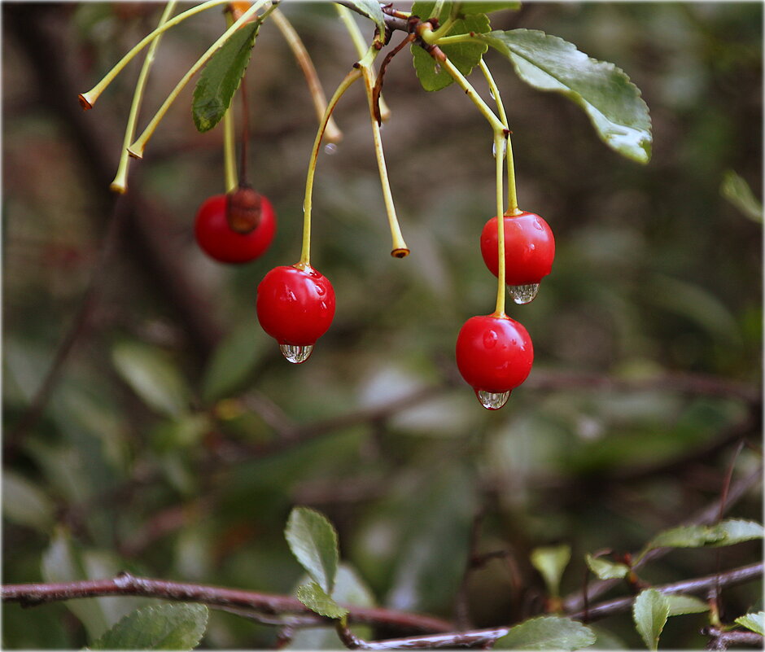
Need depth of the cherry stem located at <381, 156> from the camera.
It's roughly 22.0 centimetres from the lens.
how far the spot at pixel <211, 83> from the green leaf located at <582, 86>
Somewhere around 7.2 centimetres.
Estimate the camera's range to the ripe red cherry located at <295, 308>.
It's about 23.1 centimetres away.
Next, the distance between the cherry stem located at <381, 156> and the ripe red cherry located at <295, 308>.
3.5 centimetres
Camera-to-green leaf located at <582, 86> range?
I'd say 22.1 centimetres.
Estimate the distance between the camera and the spot at pixel <279, 305>.
The depth is 23.1 centimetres.
Can you tell how far the spot at pixel <552, 45> is from the camera?
Close to 22.3 centimetres.
